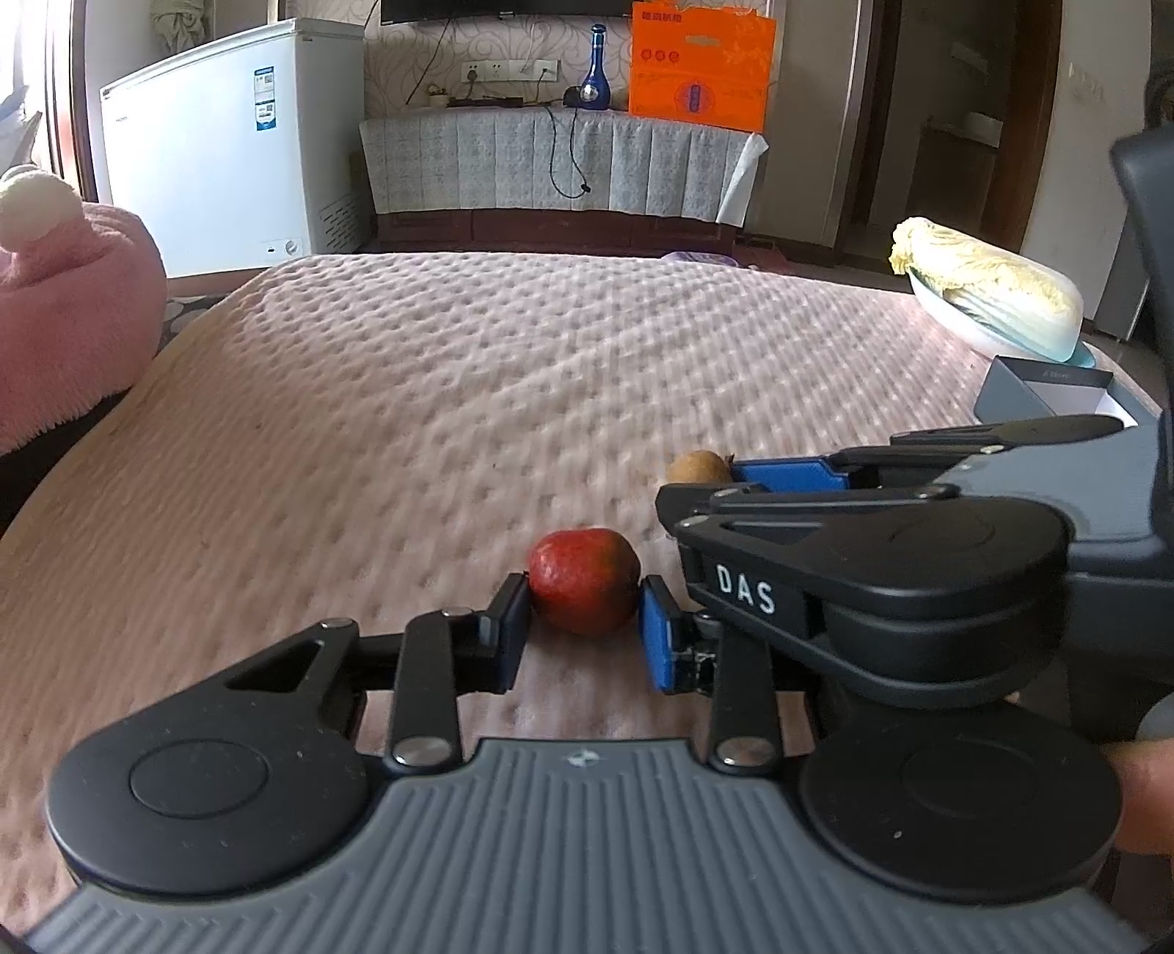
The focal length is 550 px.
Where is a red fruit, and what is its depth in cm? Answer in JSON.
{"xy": [582, 580], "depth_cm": 14.3}
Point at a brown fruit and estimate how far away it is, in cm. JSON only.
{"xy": [696, 466], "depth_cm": 19.6}
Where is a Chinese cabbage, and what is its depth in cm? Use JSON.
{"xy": [987, 293], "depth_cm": 35.9}
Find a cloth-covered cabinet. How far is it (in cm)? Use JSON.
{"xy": [557, 164], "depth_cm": 146.2}
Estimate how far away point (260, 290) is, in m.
0.36
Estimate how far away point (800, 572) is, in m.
0.08
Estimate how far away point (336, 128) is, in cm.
137.8
